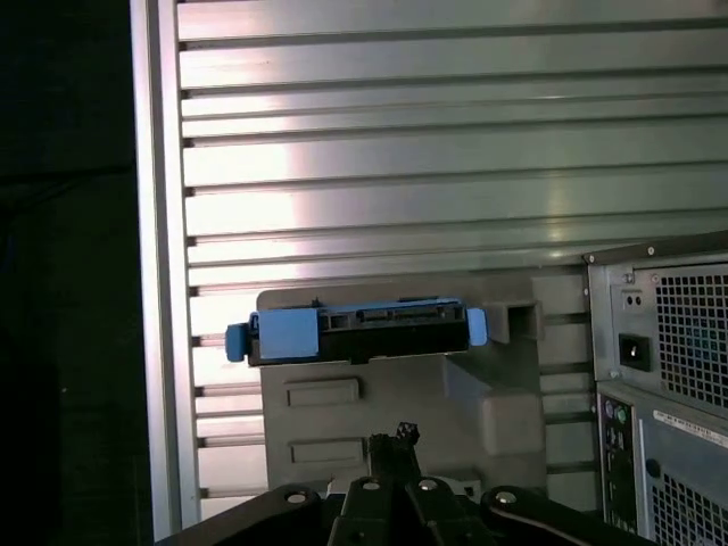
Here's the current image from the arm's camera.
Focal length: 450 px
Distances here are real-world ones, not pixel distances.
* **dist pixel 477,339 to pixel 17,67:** 148.8 centimeters
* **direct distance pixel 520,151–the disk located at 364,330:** 24.1 centimeters
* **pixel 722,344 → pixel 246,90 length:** 36.7 centimeters
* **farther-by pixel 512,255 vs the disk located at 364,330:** 15.9 centimeters
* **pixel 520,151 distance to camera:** 36.6 centimeters
